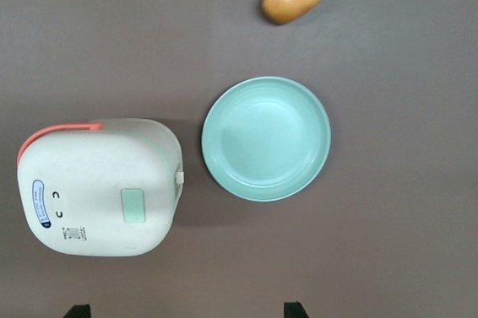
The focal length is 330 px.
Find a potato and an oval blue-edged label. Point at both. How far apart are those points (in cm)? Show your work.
Potato: at (285, 2), depth: about 42.2 cm
Oval blue-edged label: at (37, 191), depth: about 38.7 cm
Difference in the image plane: about 39.3 cm
Depth difference = 42.2 - 38.7 = 3.5 cm
Straight-line distance = sqrt(difference in the image plane^2 + depth difference^2) = sqrt(39.3^2 + 3.5^2) = 39.5 cm
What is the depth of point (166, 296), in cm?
65.5
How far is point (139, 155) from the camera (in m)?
0.37
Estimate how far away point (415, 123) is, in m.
0.51
